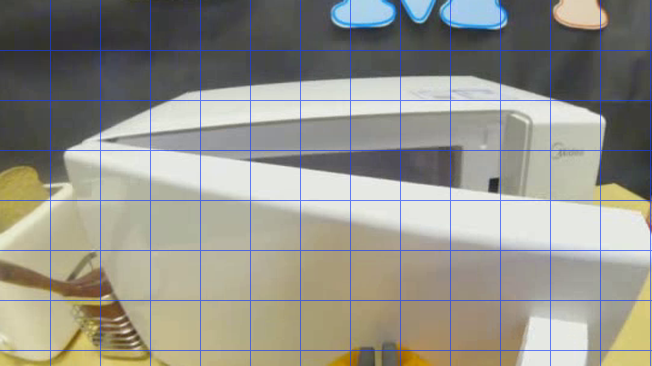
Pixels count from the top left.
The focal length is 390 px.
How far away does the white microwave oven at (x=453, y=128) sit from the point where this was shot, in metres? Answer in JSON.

{"value_m": 0.274}

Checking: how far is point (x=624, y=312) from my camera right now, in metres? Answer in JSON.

{"value_m": 0.092}

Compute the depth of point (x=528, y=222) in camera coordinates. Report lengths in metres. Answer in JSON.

{"value_m": 0.109}

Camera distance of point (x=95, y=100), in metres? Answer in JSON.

{"value_m": 0.604}

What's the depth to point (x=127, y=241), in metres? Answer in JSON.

{"value_m": 0.232}

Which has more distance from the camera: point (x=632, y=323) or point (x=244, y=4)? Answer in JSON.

{"value": "point (x=244, y=4)"}

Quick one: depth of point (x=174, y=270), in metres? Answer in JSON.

{"value_m": 0.211}

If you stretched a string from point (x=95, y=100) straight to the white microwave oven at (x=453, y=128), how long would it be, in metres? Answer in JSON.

{"value_m": 0.631}

